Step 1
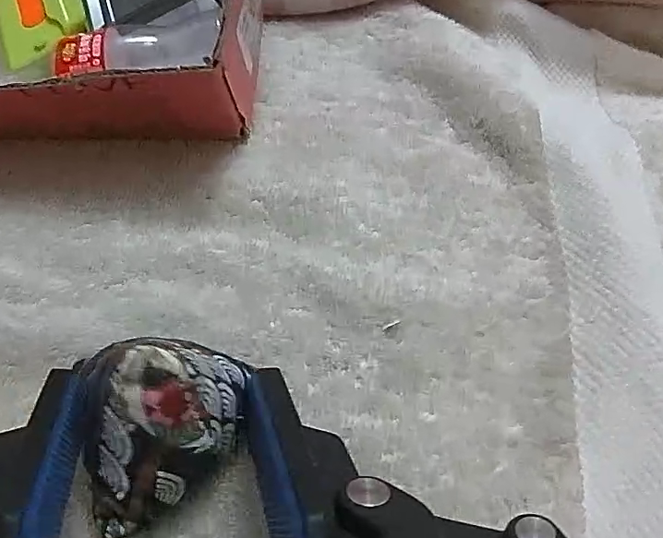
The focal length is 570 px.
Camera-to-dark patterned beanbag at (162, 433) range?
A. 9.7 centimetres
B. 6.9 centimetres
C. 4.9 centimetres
A. 9.7 centimetres
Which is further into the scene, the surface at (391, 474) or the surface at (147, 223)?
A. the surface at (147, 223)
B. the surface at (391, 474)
A. the surface at (147, 223)
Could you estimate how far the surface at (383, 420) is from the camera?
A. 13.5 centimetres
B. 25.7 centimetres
A. 13.5 centimetres
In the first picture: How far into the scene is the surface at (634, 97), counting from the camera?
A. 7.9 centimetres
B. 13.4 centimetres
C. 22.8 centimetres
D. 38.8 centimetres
C. 22.8 centimetres
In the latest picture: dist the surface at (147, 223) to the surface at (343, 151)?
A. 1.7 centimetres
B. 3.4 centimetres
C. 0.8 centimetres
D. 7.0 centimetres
D. 7.0 centimetres
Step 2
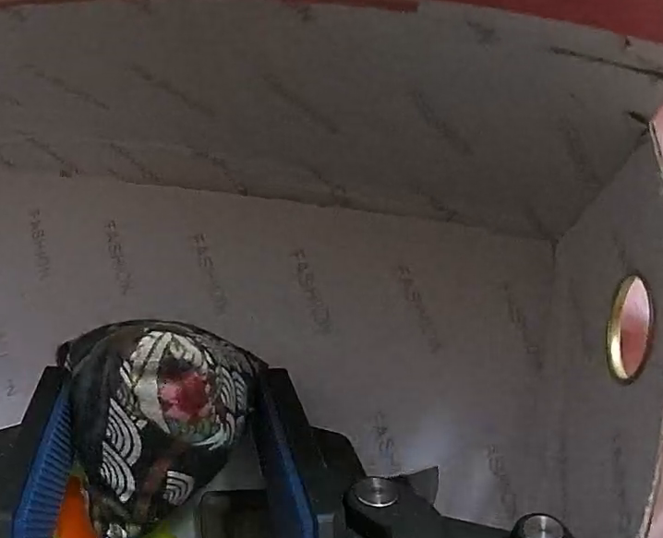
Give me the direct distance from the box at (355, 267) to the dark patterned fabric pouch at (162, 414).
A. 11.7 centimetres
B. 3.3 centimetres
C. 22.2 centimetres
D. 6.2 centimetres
D. 6.2 centimetres
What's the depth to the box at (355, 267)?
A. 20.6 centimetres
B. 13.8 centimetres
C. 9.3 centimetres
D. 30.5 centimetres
B. 13.8 centimetres
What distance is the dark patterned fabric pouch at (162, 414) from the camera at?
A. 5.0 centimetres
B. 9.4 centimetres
B. 9.4 centimetres
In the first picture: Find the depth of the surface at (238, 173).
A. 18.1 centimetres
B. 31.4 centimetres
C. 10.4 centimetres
A. 18.1 centimetres
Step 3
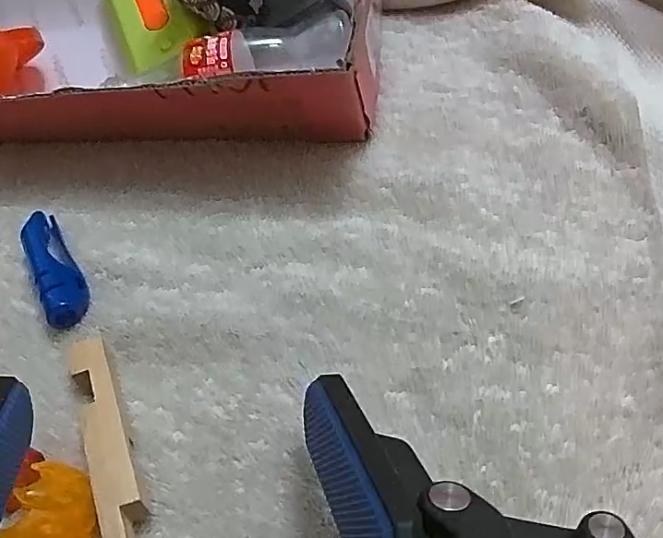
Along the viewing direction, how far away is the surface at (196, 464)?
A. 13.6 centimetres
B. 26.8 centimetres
A. 13.6 centimetres
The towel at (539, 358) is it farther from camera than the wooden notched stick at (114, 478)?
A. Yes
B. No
A. Yes
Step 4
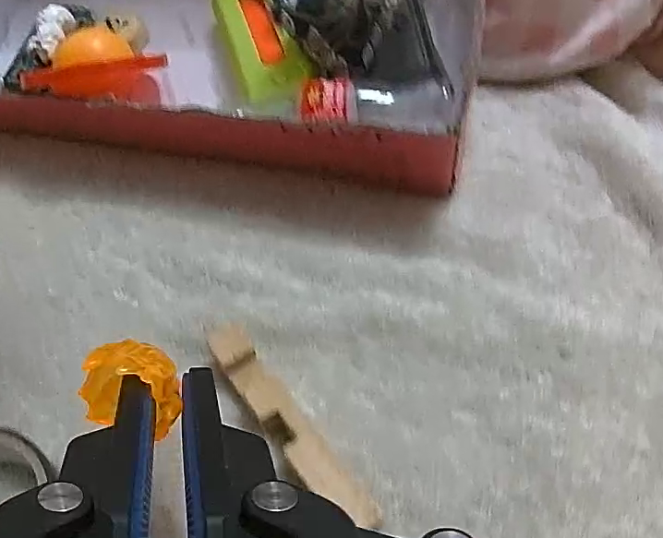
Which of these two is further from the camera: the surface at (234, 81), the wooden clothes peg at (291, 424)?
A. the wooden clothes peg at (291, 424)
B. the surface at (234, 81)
B. the surface at (234, 81)
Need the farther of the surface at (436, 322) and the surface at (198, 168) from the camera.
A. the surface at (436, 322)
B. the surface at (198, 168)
B. the surface at (198, 168)
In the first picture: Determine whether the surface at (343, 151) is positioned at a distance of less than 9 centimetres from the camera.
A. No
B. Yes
A. No
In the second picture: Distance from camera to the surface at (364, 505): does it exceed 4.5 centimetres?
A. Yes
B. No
A. Yes
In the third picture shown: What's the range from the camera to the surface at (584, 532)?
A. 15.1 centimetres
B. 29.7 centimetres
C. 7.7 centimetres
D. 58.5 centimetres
C. 7.7 centimetres
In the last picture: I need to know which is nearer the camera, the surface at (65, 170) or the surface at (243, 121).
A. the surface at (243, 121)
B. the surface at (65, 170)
A. the surface at (243, 121)
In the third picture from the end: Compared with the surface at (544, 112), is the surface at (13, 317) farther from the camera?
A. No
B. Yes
B. Yes
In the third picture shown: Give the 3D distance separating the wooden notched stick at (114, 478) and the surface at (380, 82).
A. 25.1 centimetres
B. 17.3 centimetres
B. 17.3 centimetres
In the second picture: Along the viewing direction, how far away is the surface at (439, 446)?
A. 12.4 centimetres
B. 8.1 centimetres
A. 12.4 centimetres
